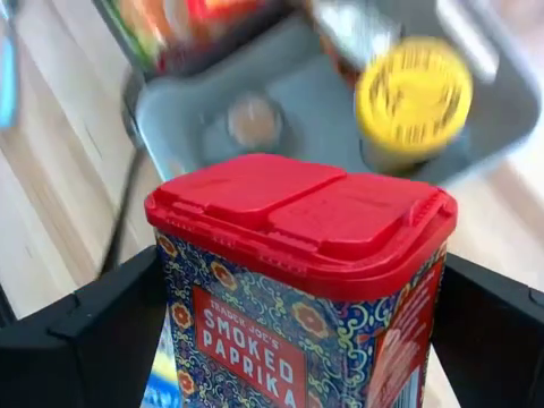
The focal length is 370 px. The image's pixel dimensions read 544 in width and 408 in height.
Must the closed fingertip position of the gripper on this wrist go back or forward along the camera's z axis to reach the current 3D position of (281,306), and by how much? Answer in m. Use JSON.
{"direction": "back", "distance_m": 0.038}

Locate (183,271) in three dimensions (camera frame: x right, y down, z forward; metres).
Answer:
(-0.021, 0.016, 0.086)

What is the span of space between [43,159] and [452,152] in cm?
34.2

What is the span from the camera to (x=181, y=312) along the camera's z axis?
93 millimetres

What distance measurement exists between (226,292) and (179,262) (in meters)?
0.014

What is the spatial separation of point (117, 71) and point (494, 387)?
0.343m

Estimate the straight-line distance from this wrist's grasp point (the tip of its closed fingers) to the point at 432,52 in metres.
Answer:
0.117

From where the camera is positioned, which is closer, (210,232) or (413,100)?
(210,232)

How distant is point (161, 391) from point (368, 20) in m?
0.263

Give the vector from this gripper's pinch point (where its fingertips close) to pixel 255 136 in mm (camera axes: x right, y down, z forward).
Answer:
(-18, -59, 119)

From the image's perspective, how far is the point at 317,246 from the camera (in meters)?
0.065

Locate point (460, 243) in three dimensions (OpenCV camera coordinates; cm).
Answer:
(12.9, 2.7, 25.4)

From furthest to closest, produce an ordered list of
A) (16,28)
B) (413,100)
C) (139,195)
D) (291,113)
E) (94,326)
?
(16,28) > (139,195) > (291,113) > (413,100) > (94,326)

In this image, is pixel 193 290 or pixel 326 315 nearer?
pixel 326 315

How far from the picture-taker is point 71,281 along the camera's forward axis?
31.7 centimetres

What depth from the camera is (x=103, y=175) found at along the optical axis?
12.49 inches

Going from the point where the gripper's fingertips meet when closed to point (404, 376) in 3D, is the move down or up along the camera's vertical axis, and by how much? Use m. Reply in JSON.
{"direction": "down", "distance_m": 0.021}

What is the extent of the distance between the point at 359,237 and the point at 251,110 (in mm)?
178

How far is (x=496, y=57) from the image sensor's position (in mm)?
193

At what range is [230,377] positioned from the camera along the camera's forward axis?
0.293 feet

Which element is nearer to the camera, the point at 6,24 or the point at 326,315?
the point at 326,315

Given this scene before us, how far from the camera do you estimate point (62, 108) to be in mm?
331

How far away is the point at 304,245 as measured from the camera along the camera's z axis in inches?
2.60

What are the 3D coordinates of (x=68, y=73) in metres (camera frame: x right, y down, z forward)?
(-0.189, -0.121, 0.332)

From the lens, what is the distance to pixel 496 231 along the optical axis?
0.820 ft

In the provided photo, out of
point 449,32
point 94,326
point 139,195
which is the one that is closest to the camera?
point 94,326

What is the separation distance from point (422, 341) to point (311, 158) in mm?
202
